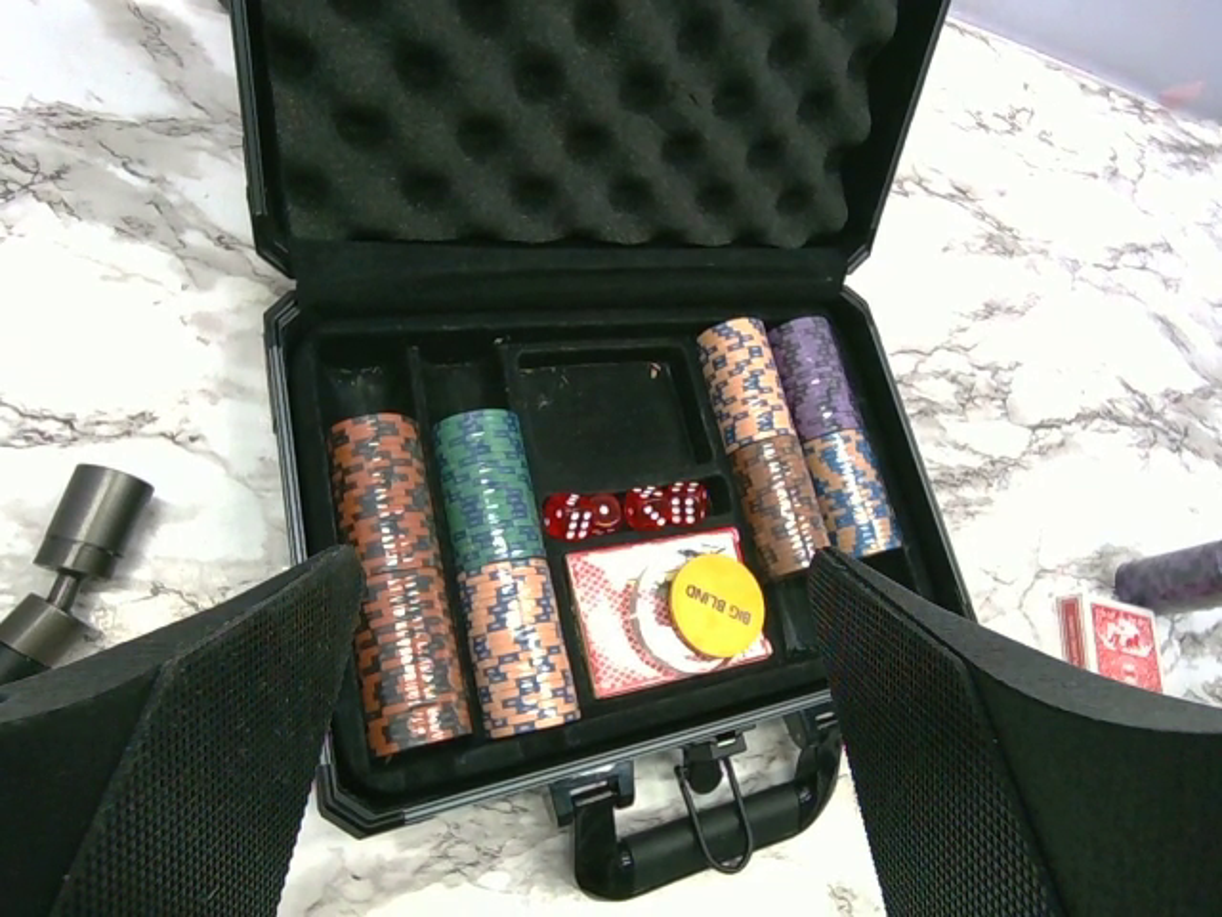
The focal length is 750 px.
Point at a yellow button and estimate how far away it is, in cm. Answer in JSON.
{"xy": [720, 604], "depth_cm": 34.5}
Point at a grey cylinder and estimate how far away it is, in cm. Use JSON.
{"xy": [77, 537], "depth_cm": 27.5}
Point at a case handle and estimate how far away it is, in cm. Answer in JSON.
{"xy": [716, 831], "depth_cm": 33.1}
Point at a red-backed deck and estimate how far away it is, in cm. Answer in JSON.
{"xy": [621, 619], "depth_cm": 33.8}
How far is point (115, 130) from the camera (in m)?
0.356
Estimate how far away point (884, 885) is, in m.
0.108
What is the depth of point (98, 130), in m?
0.353
